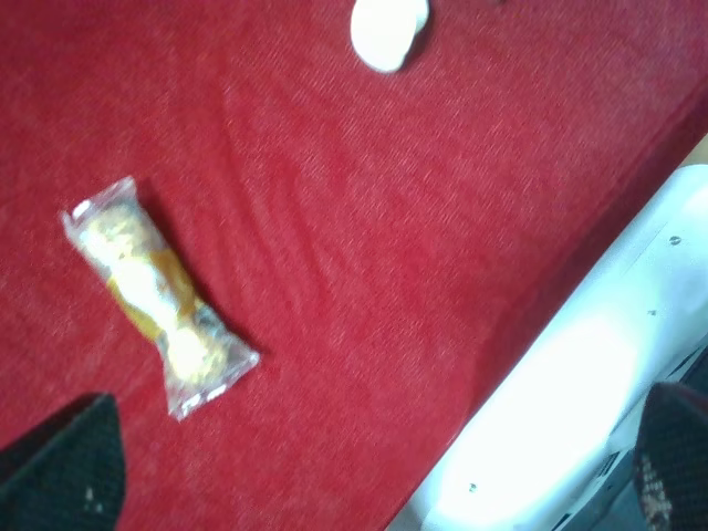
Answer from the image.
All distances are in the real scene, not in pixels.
The estimated distance from pixel [148, 220] to pixel [562, 198] is 255 millimetres.
Measured from the camera, pixel [505, 497] is 426 millimetres away.
Relative to the camera, pixel [105, 65] sits at a depth of 410 millimetres.
The distance of pixel [651, 331] from pixel [290, 253] is about 238 millimetres.
